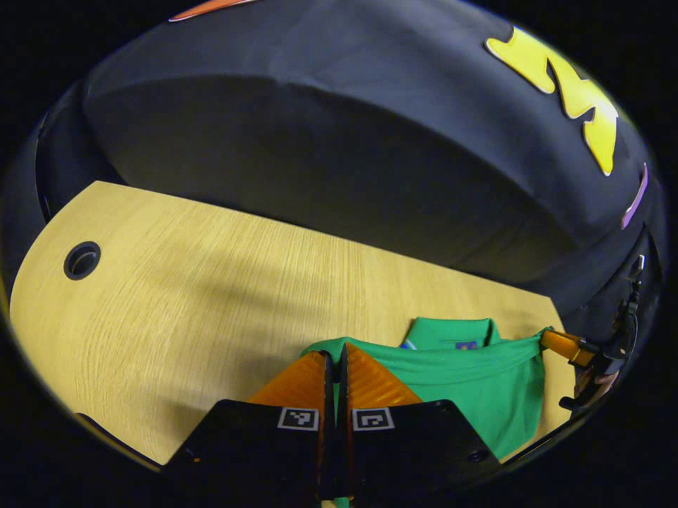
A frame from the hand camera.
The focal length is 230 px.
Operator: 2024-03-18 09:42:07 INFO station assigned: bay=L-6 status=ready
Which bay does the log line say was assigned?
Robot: Bay L-6
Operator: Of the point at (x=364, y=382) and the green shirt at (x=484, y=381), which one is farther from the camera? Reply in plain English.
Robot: Measured from the camera, the farther of the green shirt at (x=484, y=381) and the point at (x=364, y=382) is the green shirt at (x=484, y=381).
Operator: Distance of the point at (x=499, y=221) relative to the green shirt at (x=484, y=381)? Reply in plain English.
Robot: Measured in 3D, the distance from the green shirt at (x=484, y=381) to the point at (x=499, y=221) is 9.6 inches.
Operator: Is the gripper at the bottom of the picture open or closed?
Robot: The gripper is closed, with its fingers pressed together.
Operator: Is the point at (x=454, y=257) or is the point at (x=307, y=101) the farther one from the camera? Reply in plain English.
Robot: Depth comparison of the point at (x=454, y=257) and the point at (x=307, y=101): the farther is the point at (x=454, y=257).
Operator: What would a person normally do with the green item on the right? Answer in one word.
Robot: Wear
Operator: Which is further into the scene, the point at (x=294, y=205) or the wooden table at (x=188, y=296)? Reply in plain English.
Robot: Of the point at (x=294, y=205) and the wooden table at (x=188, y=296), the camera is farther from the point at (x=294, y=205).
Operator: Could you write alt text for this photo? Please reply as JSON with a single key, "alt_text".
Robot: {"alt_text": "Wide-angle view of two robot grippers with orange fingers holding a green garment over a light wooden table, with dark fabric behind."}
